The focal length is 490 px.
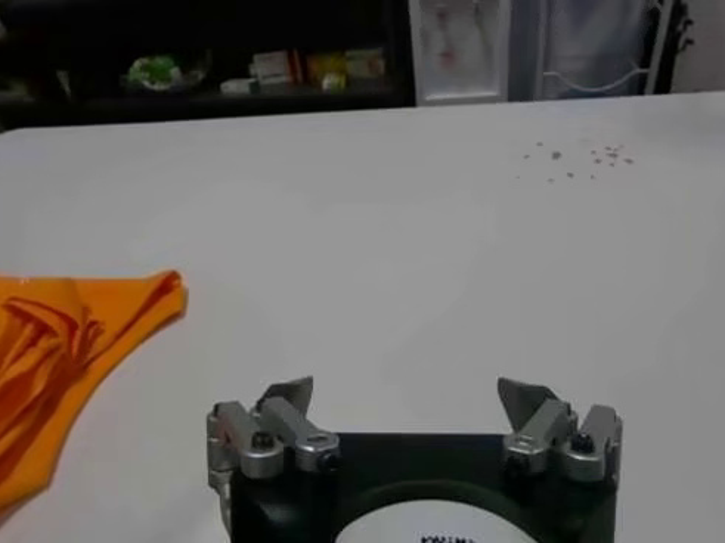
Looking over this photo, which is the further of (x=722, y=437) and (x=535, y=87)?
(x=535, y=87)

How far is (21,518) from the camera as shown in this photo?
10.88 inches

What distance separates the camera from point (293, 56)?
73.55 inches

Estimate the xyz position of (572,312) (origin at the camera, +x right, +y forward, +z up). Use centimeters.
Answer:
(14.5, 33.1, -2.8)

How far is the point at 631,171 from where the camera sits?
1.502 feet

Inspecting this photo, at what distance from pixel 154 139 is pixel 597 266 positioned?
61.6cm

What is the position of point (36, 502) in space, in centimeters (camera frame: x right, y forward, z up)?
(-18.5, 28.3, -13.1)

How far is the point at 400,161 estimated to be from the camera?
21.46 inches

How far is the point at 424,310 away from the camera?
355 millimetres

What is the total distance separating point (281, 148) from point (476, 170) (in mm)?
254

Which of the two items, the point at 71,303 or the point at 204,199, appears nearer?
the point at 71,303

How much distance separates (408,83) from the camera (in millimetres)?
1725

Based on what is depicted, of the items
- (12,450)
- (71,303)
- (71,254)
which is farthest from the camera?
(71,254)

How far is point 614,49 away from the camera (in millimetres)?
1665

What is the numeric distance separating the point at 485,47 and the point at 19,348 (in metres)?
1.458

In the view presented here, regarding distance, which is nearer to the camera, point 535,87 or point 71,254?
point 71,254

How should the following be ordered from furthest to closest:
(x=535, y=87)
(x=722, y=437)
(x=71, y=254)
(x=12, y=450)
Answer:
1. (x=535, y=87)
2. (x=71, y=254)
3. (x=12, y=450)
4. (x=722, y=437)

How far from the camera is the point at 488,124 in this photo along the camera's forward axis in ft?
1.917

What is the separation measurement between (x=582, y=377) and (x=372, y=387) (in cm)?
12.8

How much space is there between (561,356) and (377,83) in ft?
5.323

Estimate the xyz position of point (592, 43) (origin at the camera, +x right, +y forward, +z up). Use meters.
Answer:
(0.805, 1.669, 0.796)

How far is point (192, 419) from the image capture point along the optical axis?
1.021 ft

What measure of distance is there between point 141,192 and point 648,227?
532 mm
